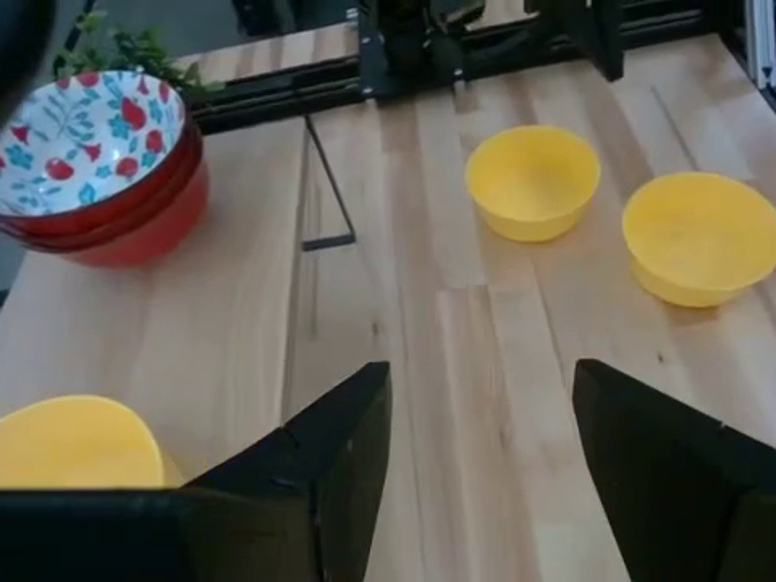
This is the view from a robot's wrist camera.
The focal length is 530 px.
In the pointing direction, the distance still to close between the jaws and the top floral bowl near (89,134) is 0.24m.
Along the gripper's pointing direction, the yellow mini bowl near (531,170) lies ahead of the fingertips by 0.43m.
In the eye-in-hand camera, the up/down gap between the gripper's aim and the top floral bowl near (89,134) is 0.04m up.
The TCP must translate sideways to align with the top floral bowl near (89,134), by 0.23m left.
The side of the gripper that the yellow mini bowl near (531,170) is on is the right.
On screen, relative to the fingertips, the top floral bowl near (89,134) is higher.
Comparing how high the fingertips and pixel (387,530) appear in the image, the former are higher.
